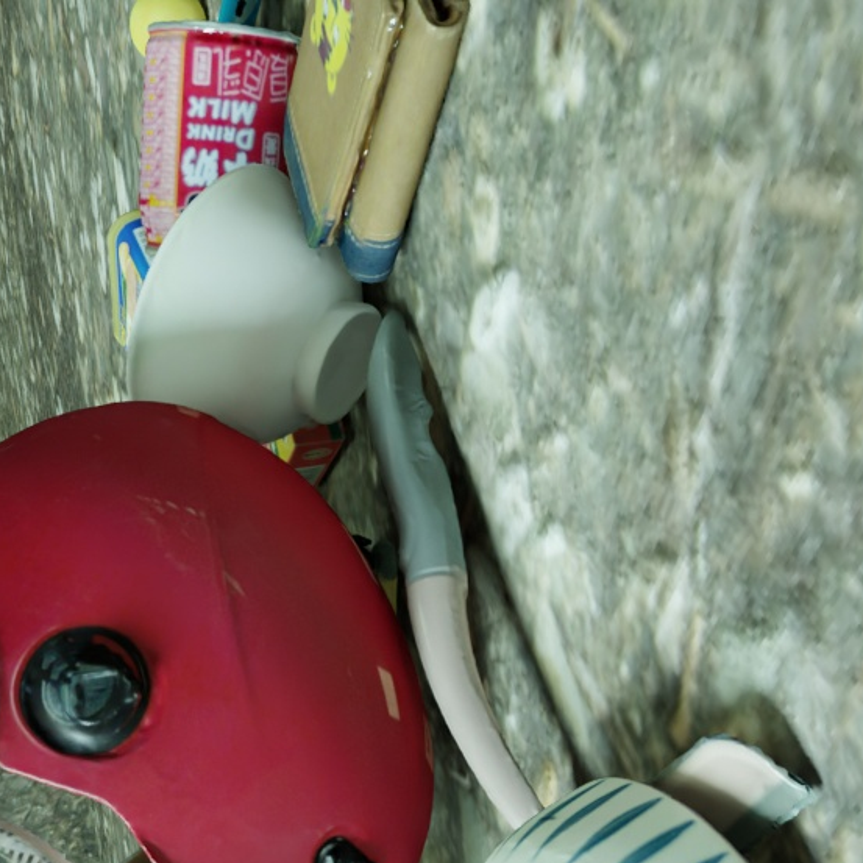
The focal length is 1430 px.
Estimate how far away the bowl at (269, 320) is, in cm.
56.7
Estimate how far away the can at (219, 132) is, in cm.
60.6
